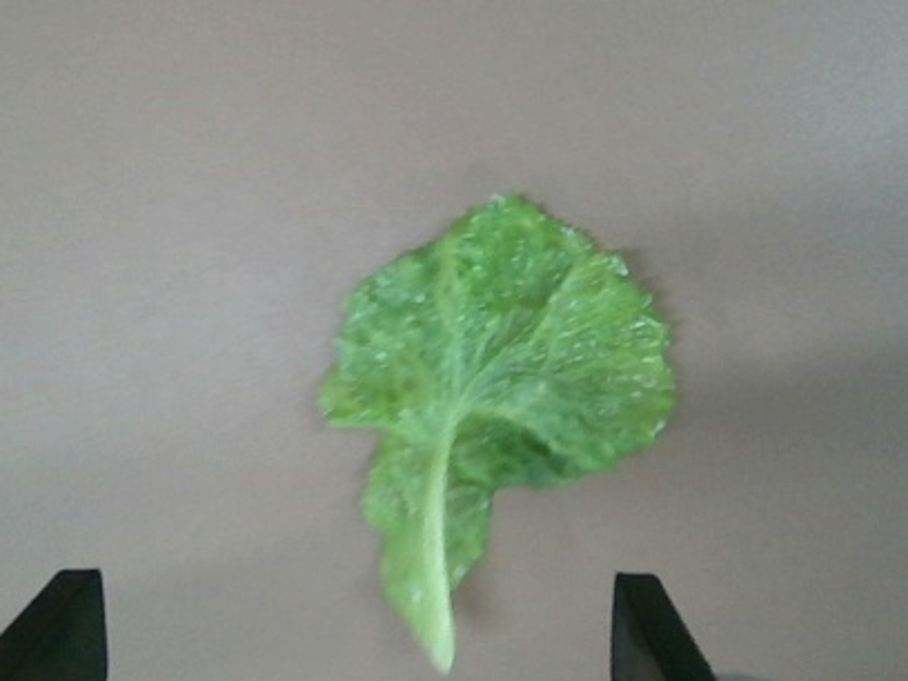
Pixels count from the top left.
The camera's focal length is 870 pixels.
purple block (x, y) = Not visible.
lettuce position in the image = (499,372)
